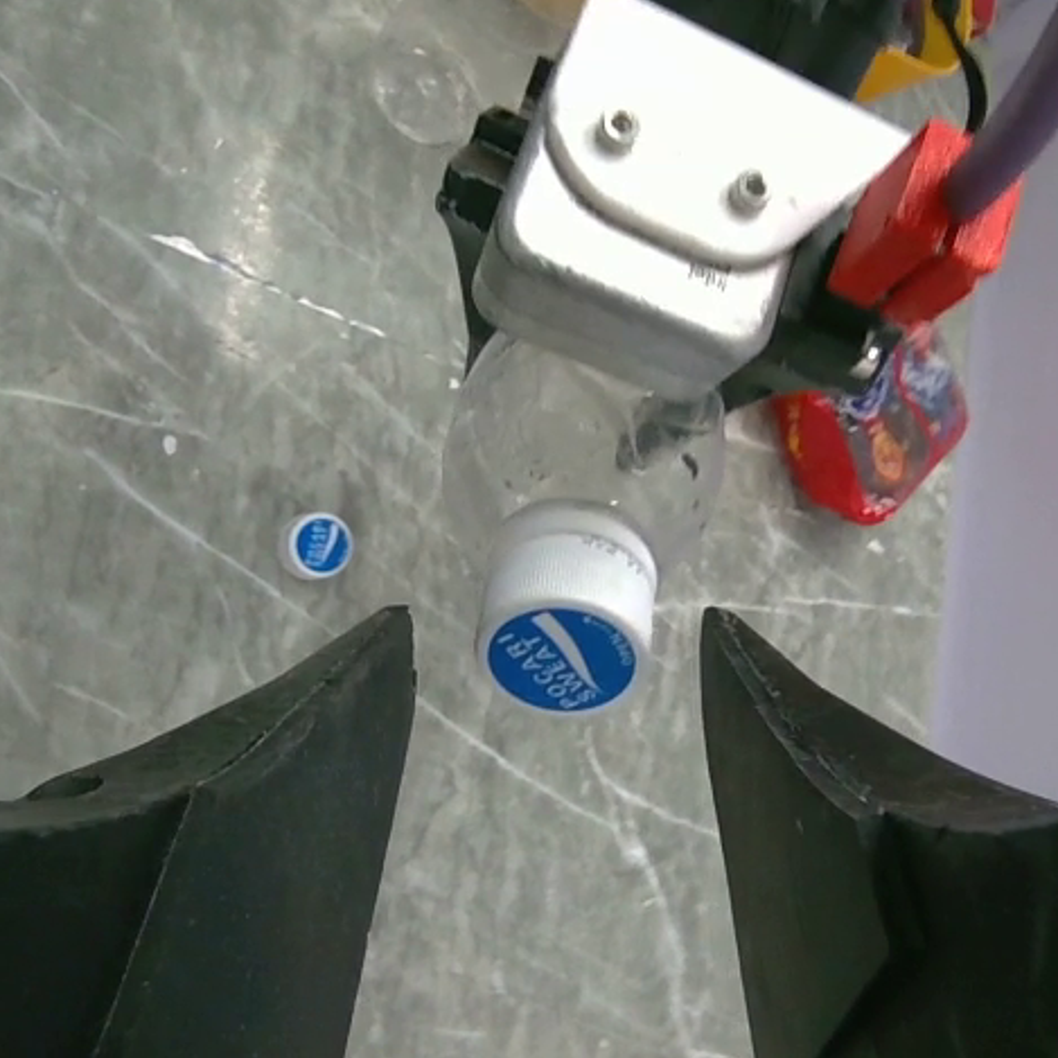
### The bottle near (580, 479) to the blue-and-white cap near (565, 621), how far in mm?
30 millimeters.

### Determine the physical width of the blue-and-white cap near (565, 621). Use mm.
28 millimeters.

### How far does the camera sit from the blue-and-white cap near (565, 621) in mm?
142 millimeters.

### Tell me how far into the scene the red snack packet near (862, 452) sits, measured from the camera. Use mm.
553 millimeters.

